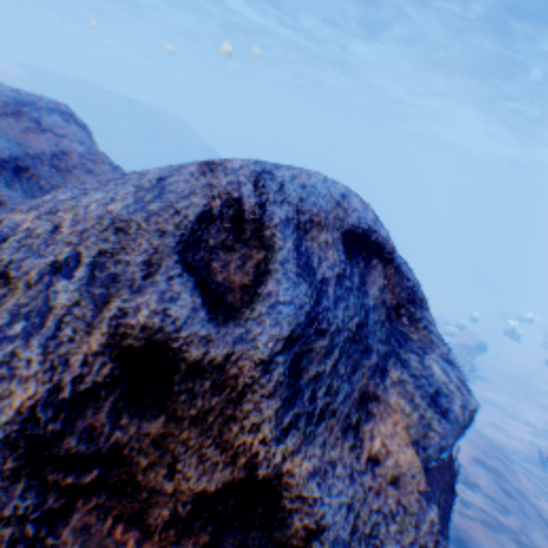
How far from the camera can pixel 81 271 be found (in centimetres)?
156

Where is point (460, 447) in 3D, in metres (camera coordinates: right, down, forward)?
(2.15, 1.96, 7.72)

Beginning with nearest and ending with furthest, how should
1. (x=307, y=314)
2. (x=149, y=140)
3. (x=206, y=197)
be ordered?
(x=307, y=314) < (x=206, y=197) < (x=149, y=140)

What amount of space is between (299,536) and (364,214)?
903 mm

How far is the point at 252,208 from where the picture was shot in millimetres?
1736

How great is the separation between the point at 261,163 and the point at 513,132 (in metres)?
47.5

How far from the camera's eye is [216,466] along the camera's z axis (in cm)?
154

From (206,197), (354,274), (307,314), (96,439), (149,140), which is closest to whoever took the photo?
(96,439)

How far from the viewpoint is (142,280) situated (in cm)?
156

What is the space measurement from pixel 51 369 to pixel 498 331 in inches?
1522

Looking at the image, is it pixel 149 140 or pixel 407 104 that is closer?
pixel 149 140

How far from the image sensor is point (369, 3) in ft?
92.4

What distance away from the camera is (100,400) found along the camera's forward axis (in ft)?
4.90

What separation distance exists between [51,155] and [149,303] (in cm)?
275

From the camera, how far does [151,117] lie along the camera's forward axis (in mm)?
37429

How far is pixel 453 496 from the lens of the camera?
6117 mm

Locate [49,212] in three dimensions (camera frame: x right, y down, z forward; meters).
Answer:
(-0.55, -0.16, 1.72)

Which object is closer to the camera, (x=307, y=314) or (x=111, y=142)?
(x=307, y=314)

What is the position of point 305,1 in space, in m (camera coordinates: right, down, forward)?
(1.55, -12.68, 30.69)

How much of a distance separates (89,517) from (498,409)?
17.6 metres

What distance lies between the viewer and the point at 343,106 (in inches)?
2229

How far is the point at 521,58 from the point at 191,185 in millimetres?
30966

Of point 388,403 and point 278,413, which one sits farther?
point 388,403
